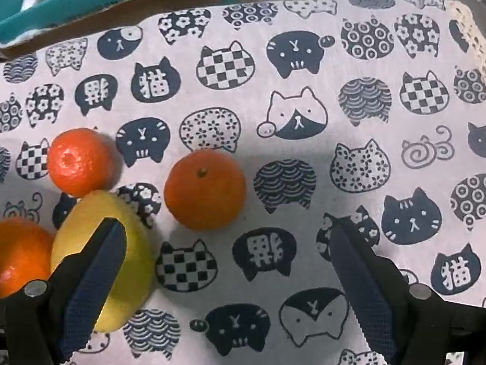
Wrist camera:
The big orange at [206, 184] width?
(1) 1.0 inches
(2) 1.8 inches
2
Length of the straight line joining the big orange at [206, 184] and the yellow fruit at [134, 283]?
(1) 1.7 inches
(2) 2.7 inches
2
